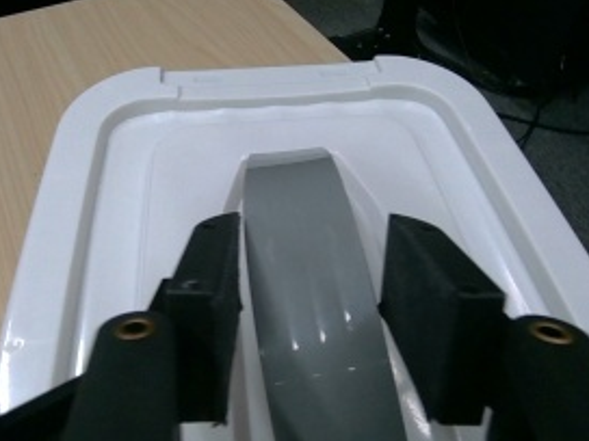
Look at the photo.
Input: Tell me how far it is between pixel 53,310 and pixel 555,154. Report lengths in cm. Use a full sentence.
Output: Measured point to point, pixel 53,310 and pixel 555,154 are 155.0 centimetres apart.
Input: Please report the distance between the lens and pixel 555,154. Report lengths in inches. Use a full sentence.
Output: In camera coordinates, pixel 555,154 has a depth of 55.9 inches.
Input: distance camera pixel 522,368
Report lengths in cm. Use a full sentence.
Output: The camera sees pixel 522,368 at a depth of 6.3 centimetres.
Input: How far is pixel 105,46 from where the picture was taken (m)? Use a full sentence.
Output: From the viewpoint of this photo, pixel 105,46 is 0.426 metres away.
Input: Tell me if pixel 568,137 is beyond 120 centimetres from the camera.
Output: Yes
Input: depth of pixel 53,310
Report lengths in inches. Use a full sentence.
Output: The camera is separated from pixel 53,310 by 5.1 inches.
